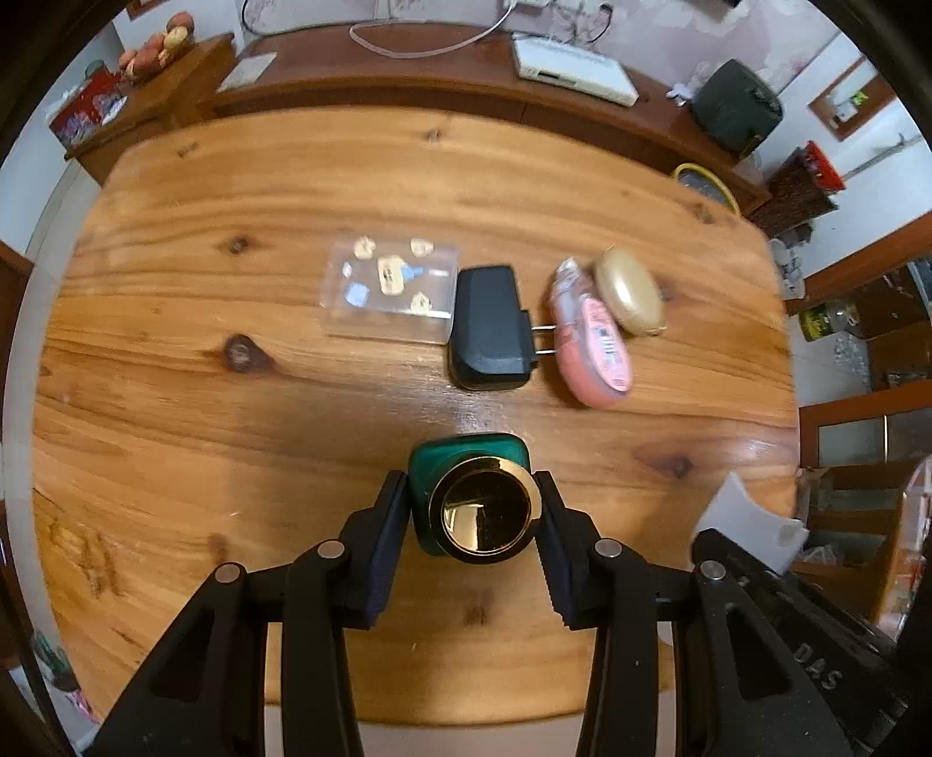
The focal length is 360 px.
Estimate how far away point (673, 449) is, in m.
0.188
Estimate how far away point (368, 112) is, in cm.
19.5
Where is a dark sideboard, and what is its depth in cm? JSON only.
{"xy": [407, 87], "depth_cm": 60.3}
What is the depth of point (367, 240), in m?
0.150
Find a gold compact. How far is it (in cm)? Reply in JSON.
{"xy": [629, 290], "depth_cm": 17.1}
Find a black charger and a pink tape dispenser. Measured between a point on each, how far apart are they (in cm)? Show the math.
Black charger: pixel (486, 325), depth ≈ 15.6 cm
Pink tape dispenser: pixel (592, 344), depth ≈ 15.4 cm
Difference in the image plane ≈ 4.8 cm
Depth difference = 15.6 - 15.4 = 0.2 cm
Straight-line distance = √(difference in the image plane² + depth difference²) = √(4.8² + 0.2²) = 4.8 cm
